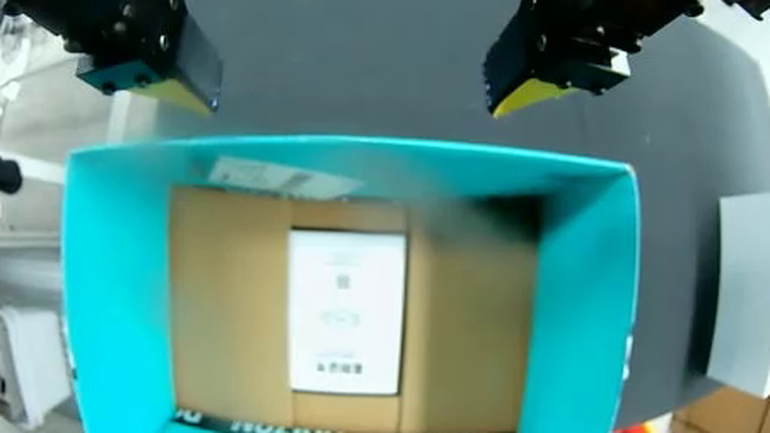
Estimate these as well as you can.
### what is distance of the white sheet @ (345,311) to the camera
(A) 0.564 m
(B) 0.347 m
(B) 0.347 m

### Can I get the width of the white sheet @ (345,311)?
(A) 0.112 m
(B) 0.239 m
(A) 0.112 m

